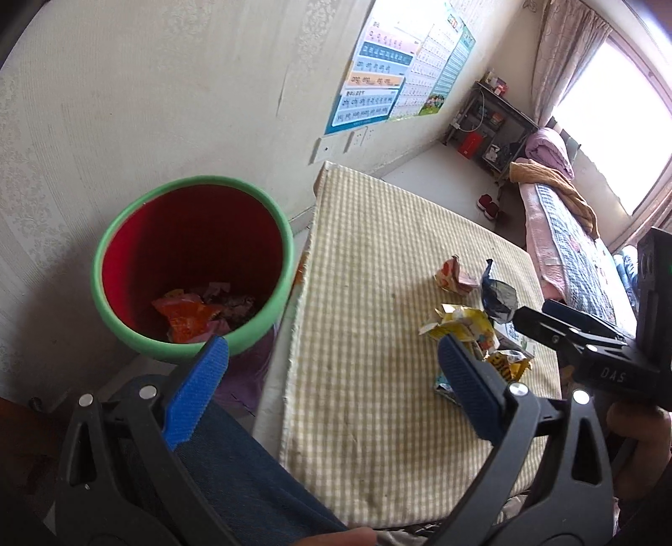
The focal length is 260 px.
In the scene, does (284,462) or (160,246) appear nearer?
(284,462)

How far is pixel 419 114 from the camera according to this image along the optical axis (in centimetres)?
112.6

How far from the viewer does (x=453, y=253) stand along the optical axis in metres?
0.420

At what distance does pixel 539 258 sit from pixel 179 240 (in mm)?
916

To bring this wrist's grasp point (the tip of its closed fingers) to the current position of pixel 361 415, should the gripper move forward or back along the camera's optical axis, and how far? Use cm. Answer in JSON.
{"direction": "forward", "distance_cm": 9.9}

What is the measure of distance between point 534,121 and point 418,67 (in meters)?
1.932

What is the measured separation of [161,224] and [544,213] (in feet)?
4.044

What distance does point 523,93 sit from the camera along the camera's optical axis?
5.162ft

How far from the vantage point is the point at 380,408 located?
23.9cm

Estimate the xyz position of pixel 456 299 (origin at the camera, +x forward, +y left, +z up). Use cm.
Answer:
(36.1, -18.6, -5.5)

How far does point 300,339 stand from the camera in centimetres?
26.1

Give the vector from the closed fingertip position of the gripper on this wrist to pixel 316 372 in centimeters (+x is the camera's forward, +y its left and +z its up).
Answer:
(11.5, 1.7, -7.5)

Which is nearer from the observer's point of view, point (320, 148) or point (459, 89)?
point (320, 148)

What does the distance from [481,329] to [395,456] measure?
193mm

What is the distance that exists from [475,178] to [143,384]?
2.318m

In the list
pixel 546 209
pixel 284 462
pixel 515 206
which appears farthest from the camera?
pixel 515 206

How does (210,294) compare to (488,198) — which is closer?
(210,294)

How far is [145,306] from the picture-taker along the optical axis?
0.321 m

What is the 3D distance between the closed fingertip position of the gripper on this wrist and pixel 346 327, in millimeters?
158

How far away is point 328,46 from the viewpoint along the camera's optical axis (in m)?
0.388

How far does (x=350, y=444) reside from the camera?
20.9cm

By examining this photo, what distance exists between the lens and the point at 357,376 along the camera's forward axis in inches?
9.99

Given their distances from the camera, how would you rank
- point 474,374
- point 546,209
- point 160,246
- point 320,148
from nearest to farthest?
point 474,374 < point 160,246 < point 320,148 < point 546,209

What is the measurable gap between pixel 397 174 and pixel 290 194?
91.2 cm

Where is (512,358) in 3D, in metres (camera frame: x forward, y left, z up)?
(0.268, -0.237, -0.127)

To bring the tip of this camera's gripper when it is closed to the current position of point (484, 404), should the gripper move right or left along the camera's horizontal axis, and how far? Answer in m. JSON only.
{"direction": "right", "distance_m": 0.050}

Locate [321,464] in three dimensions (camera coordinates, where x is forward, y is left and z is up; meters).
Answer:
(0.189, 0.012, -0.189)
